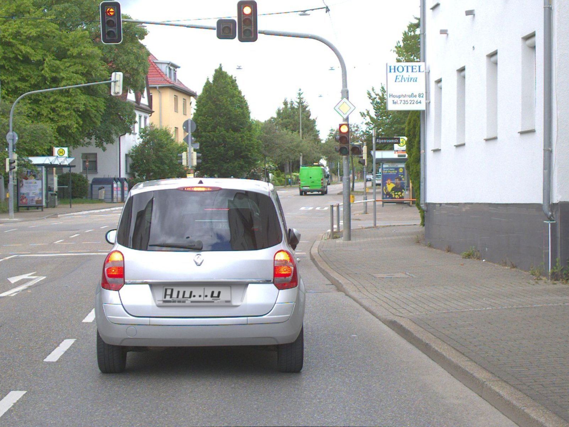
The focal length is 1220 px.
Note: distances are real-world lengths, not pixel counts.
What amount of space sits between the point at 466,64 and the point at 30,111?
4309 centimetres

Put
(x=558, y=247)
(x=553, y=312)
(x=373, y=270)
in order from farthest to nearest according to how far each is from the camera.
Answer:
(x=373, y=270) → (x=558, y=247) → (x=553, y=312)

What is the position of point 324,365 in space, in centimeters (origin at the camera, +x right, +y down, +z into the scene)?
(34, 129, 1040)

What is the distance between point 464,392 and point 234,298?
185cm

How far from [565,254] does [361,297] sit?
115 inches

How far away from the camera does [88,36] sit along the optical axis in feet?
240

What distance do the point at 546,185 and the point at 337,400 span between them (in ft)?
31.8

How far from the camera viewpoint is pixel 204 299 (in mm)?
9179

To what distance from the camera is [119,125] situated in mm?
78299

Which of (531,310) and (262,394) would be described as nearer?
(262,394)

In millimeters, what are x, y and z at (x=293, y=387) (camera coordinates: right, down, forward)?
(70, 1308, 9234)

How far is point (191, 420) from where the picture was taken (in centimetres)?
783

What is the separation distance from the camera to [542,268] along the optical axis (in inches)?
704

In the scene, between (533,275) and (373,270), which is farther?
(373,270)

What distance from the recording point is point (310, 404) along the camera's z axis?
858 centimetres

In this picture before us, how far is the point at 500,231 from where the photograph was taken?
67.2 ft

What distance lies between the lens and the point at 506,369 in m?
9.44

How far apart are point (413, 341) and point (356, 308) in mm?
3282

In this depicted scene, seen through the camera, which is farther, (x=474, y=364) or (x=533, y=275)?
(x=533, y=275)

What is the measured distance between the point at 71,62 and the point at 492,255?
5402cm

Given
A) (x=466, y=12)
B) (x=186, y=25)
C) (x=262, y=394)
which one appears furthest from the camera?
(x=186, y=25)

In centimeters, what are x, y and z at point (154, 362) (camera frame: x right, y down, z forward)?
(-101, 115, 945)

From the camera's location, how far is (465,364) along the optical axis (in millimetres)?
9714
